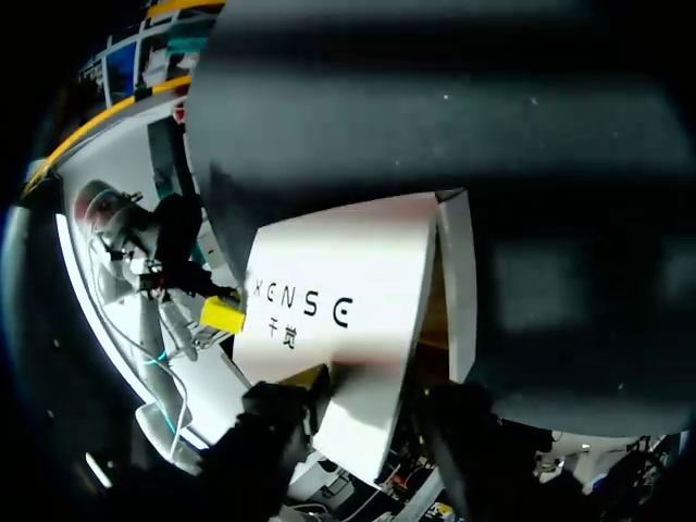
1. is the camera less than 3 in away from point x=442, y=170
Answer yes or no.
No.
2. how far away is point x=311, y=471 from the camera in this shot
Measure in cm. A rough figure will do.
301 cm or so.
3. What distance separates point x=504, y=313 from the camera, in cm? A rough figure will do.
14 cm.
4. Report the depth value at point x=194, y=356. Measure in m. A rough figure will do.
The depth is 1.23 m.
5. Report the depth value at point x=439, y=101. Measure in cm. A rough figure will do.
Its depth is about 9 cm.
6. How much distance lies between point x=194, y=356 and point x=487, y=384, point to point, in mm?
About 1757 mm, straight-line.
